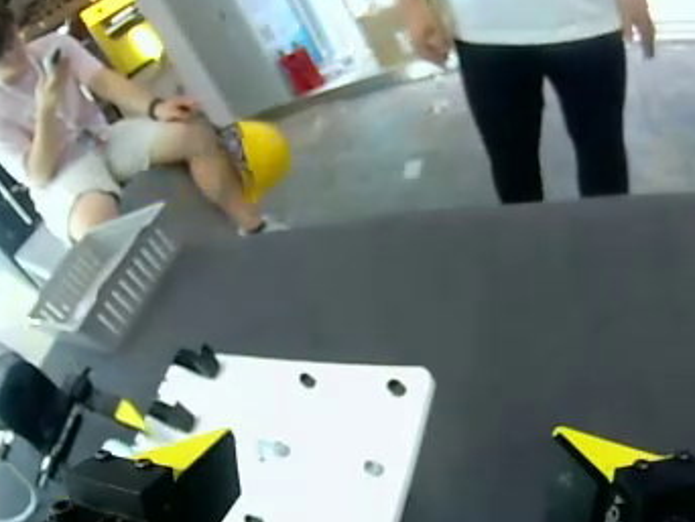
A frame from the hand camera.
Answer this for the image: the spot at pixel (x=389, y=37) closer to the camera than the board seen at (x=320, y=453)? Return a boolean.
False
Of the two, the spot at pixel (x=671, y=340) and the spot at pixel (x=637, y=291), which is closest to the camera? Answer in a sentence.
Of the spot at pixel (x=671, y=340) and the spot at pixel (x=637, y=291), the camera is closer to the spot at pixel (x=671, y=340).
Would you say the spot at pixel (x=210, y=378) lies more than 200mm from where the camera is? Return a boolean.
True
The spot at pixel (x=244, y=106) and the spot at pixel (x=393, y=516): which one is nearer to the camera? Answer in a sentence.
Checking the spot at pixel (x=244, y=106) against the spot at pixel (x=393, y=516), the one with less depth is the spot at pixel (x=393, y=516).
What distance separates the spot at pixel (x=671, y=340) from the board seen at (x=320, y=453)? Answer in a sentence.
distance from the spot at pixel (x=671, y=340) to the board seen at (x=320, y=453) is roughly 255mm
How far is the spot at pixel (x=389, y=37) located from the spot at pixel (x=244, y=106)? Answer in a sentence.
Measured in 3D, the distance from the spot at pixel (x=389, y=37) to the spot at pixel (x=244, y=106) is 1207mm.
